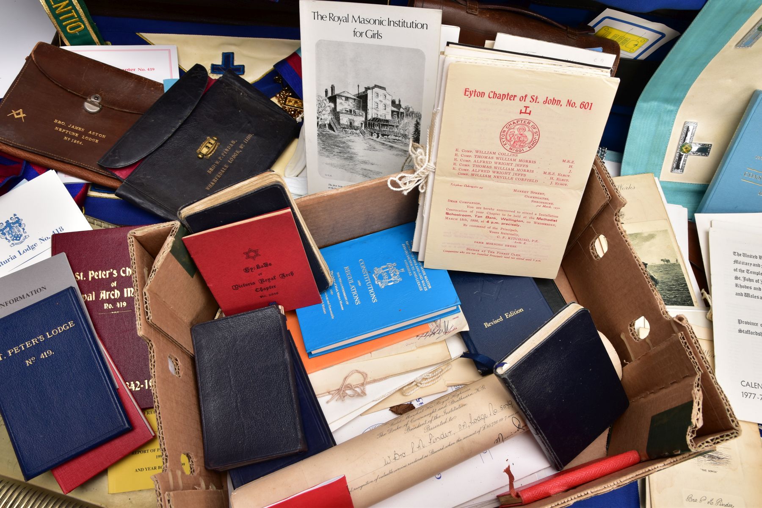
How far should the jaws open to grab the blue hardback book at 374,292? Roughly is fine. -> roughly 4 in
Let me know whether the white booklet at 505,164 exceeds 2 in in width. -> yes
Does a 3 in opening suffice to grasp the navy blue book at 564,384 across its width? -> no
